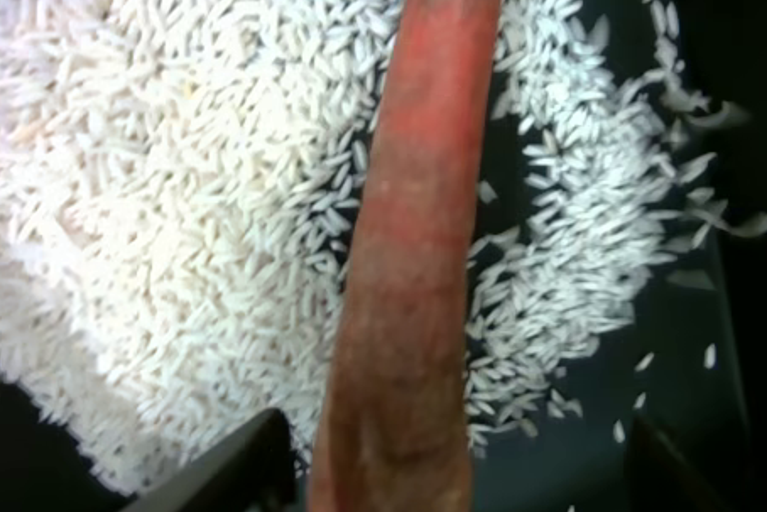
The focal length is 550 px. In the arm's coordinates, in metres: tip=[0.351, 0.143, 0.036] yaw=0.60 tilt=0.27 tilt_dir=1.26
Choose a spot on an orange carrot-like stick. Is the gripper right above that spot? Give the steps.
Orange carrot-like stick: at (411, 276)
Where the gripper would land: (443, 392)
Gap right in the image ≈ -0.006 m
Gap up in the image ≈ 0.023 m
Image right, in the arm's axes = (cos(yaw), sin(yaw)) = (cos(0.60), sin(0.60)) = (0.825, 0.565)
Image up, in the arm's axes = (-sin(yaw), cos(yaw)) = (-0.565, 0.825)
Move = gap right · image right + gap up · image up = -0.006 · (0.825, 0.565) + 0.023 · (-0.565, 0.825) = (-0.018, 0.016) m
New position = tip + move = (0.351, 0.143) + (-0.018, 0.016) = (0.333, 0.159) m
Length of the move = √((-0.018)² + 0.016²) = 0.024 m
Lined up (within 0.02 m)? 0.024 ≥ 0.02, so no
